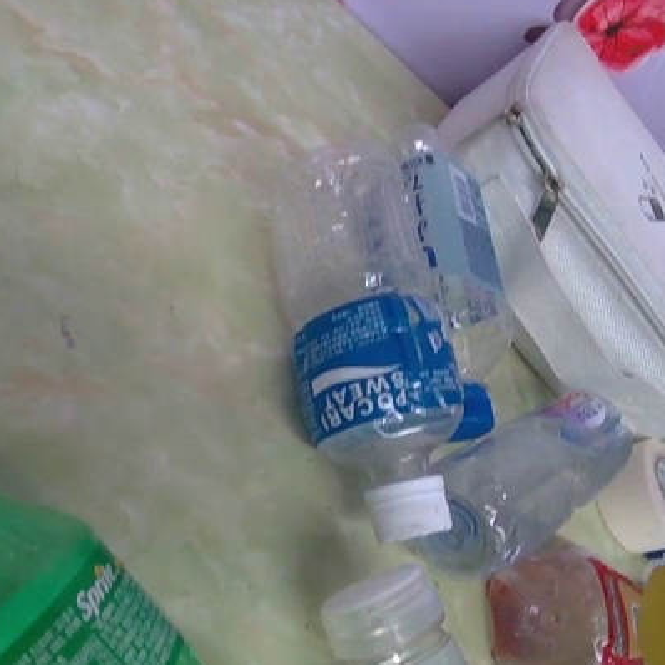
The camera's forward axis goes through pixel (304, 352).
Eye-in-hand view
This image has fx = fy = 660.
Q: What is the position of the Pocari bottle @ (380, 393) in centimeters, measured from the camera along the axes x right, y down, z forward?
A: (2.7, 1.5, 23.8)
